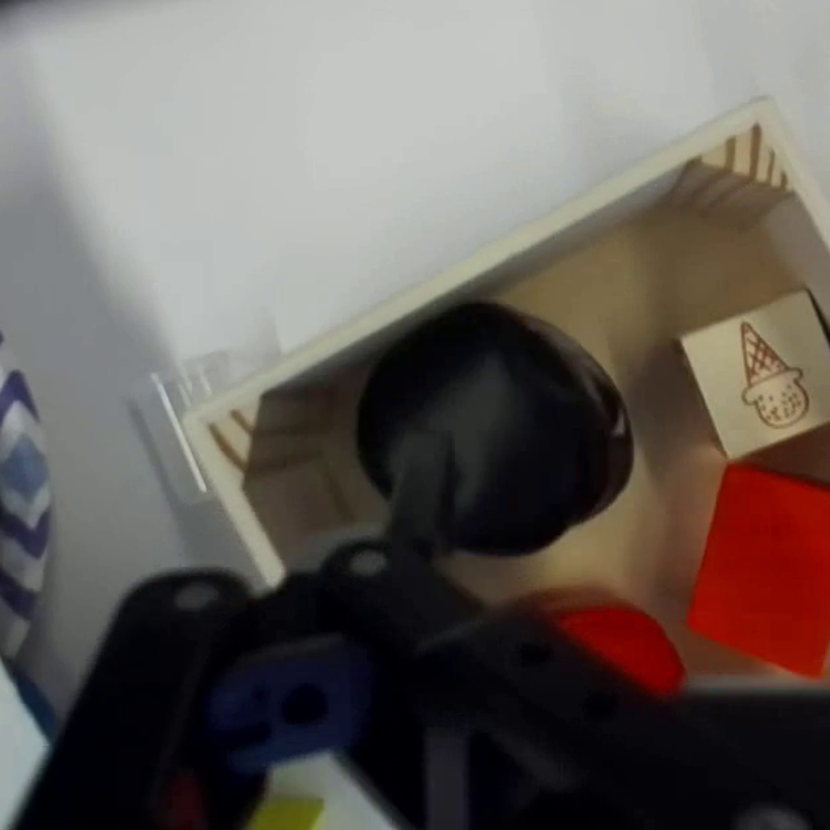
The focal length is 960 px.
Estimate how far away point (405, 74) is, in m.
0.24
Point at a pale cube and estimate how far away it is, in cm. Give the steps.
Location: (768, 374)
Edge pixels: (743, 314), (793, 438)
Size in the image = √((793 − 743)² + (438 − 314)²) = 134 px
Real size ≈ 2.9 cm
Depth = focal length × real size / size in the image = 960 × 2.9 / 134 = 20.8 cm
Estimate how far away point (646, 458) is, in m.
0.24
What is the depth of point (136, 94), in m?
0.24
